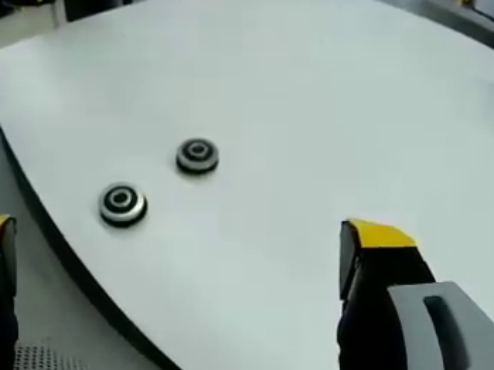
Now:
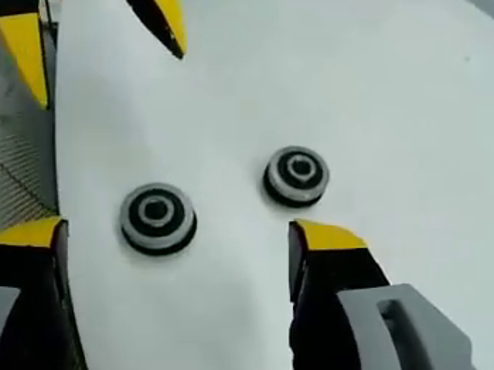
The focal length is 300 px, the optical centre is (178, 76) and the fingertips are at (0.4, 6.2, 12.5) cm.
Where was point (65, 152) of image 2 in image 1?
[34, 175]
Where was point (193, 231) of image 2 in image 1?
[145, 205]
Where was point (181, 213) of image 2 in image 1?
[135, 196]
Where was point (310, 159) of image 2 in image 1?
[203, 143]
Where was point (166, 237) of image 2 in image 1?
[130, 212]
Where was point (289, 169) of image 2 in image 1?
[190, 152]
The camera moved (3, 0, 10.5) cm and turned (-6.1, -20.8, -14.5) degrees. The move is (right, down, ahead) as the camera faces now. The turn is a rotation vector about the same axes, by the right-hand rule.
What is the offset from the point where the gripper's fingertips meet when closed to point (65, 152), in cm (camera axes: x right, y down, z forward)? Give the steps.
Same point in image 1: (34, 175)
Lens distortion: too large to triangulate
Depth ≈ 21.1 cm
Right of the camera ≈ -8.6 cm
Down from the camera ≈ 5.8 cm
Offset = (right, down, depth) - fingertips = (-8.6, 5.8, 21.1) - (0.4, 6.2, 12.5) = (-9.0, -0.4, 8.6) cm
Between the fingers? no
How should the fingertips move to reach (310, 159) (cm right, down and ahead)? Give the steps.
Same point in image 1: (203, 143)
Lens distortion: too large to triangulate
Depth ≈ 18.0 cm
Right of the camera ≈ 8.7 cm
Down from the camera ≈ 5.5 cm
Offset = (right, down, depth) - fingertips = (8.7, 5.5, 18.0) - (0.4, 6.2, 12.5) = (8.3, -0.7, 5.5) cm
Between the fingers? no
